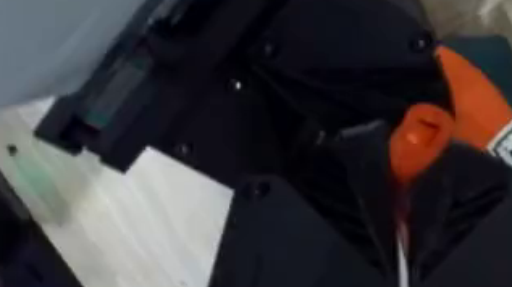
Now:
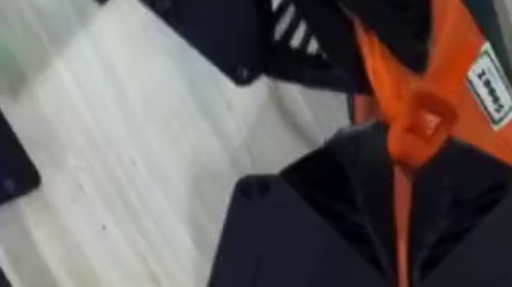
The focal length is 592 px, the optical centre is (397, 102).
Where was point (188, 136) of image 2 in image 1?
hidden
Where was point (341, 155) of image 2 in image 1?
on the gripper
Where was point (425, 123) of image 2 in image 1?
moved
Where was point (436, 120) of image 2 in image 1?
moved
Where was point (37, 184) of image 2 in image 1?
out of view
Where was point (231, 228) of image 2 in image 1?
on the gripper
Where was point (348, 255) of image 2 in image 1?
on the gripper
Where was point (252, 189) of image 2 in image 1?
on the gripper
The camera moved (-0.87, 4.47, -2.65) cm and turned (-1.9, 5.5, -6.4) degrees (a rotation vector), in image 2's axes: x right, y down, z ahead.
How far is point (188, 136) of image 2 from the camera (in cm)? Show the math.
In image 1: hidden, so can't triangulate
Depth: about 37.6 cm
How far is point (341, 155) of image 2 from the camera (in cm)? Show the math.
In image 1: it moves with the camera, so can't triangulate
Depth: about 17.7 cm
